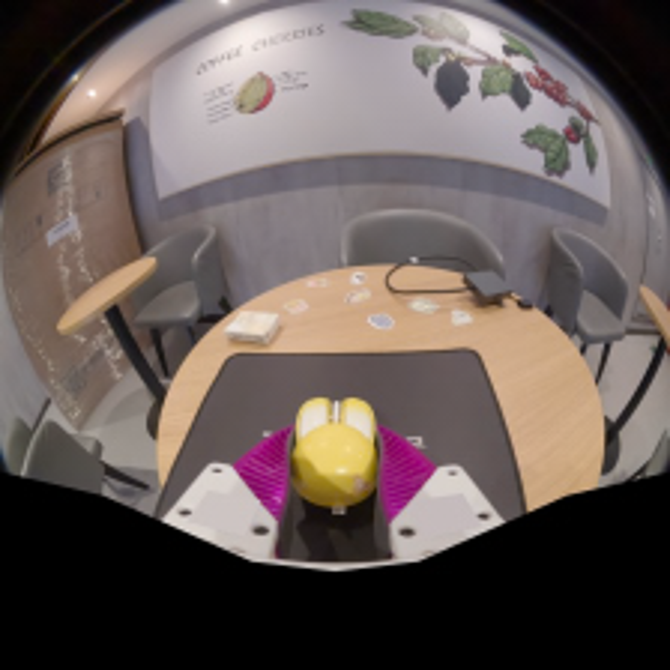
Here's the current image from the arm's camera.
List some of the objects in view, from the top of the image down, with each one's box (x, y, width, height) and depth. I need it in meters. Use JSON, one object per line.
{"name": "gray chair", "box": [341, 209, 164, 66], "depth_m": 1.040}
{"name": "gray chair", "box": [132, 224, 98, 153], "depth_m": 1.441}
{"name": "small sticker", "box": [344, 287, 27, 18], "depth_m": 0.411}
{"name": "small sticker", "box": [284, 299, 24, 15], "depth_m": 0.401}
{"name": "small sticker", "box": [410, 299, 30, 15], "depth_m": 0.368}
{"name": "small sticker", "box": [452, 311, 21, 15], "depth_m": 0.337}
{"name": "small sticker", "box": [368, 314, 27, 15], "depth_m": 0.348}
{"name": "black desk mat", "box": [156, 350, 370, 212], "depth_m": 0.229}

